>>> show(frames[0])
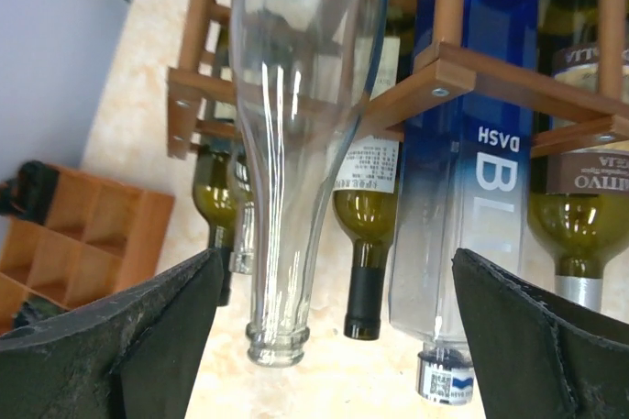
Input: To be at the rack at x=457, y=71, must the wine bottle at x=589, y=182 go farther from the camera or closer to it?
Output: Closer.
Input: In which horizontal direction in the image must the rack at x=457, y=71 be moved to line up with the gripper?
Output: Left.
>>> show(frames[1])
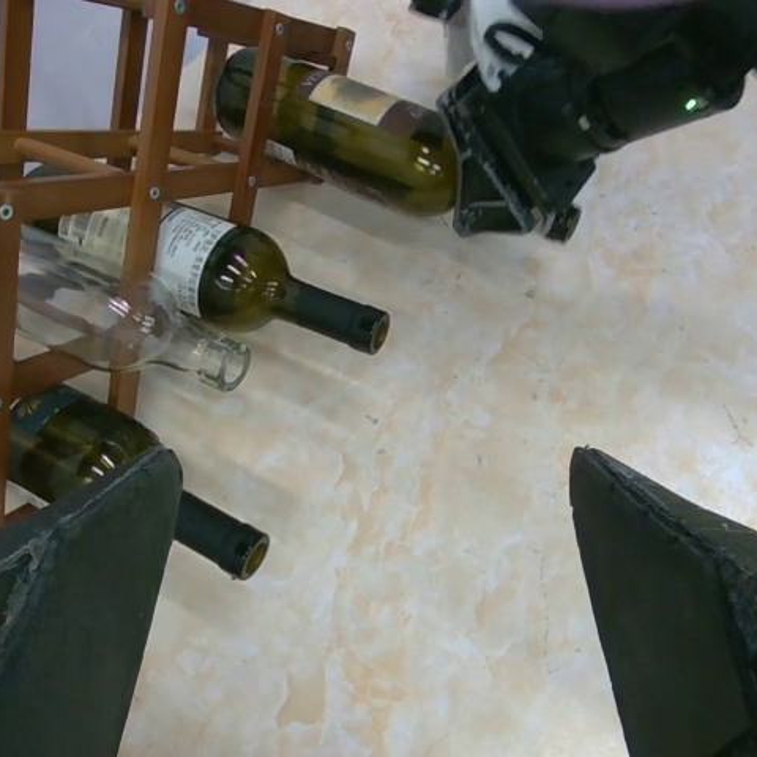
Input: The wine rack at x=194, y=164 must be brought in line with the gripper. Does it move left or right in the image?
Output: Right.
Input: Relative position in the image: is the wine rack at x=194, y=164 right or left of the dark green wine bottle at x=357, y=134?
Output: Left.
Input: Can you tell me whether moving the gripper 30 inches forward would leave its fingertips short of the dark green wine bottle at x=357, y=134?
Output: No.
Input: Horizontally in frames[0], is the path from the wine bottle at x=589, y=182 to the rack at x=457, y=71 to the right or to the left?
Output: Left.
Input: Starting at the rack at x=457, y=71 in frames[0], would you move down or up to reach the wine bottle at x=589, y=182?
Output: Down.
